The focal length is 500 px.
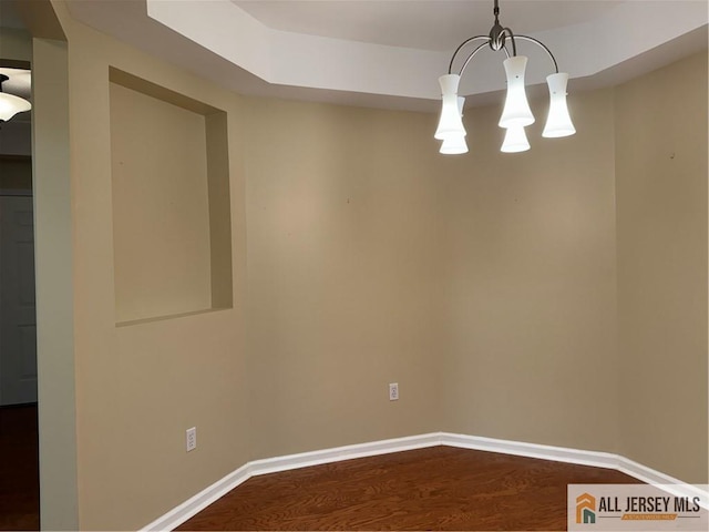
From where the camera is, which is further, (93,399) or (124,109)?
(124,109)

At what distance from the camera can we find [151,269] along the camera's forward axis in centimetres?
262

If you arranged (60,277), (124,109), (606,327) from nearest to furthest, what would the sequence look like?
(60,277), (124,109), (606,327)

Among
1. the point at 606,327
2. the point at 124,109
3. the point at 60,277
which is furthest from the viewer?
the point at 606,327

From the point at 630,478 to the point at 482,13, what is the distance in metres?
2.73

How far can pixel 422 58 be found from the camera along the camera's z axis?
123 inches

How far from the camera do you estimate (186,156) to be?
285 centimetres

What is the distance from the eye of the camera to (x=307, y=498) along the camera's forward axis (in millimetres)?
2695

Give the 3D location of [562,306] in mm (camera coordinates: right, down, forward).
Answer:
(1314, 256, 3141)

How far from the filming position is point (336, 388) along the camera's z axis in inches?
126

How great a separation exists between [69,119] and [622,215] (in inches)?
115

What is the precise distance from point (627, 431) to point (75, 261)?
3089mm

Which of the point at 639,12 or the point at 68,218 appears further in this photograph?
the point at 639,12

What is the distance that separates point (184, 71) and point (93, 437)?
5.97 feet

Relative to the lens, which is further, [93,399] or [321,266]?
[321,266]

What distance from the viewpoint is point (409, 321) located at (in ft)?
11.1

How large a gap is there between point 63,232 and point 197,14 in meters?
1.16

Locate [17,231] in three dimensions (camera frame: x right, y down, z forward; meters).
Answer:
(-3.05, -0.32, 4.49)

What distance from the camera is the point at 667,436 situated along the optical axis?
271 cm

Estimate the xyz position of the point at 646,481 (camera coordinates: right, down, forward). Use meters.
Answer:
(1.65, 1.22, 2.80)

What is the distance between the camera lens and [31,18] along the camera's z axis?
1818mm

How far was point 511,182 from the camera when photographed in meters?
3.25

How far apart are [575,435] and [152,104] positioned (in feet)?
10.4
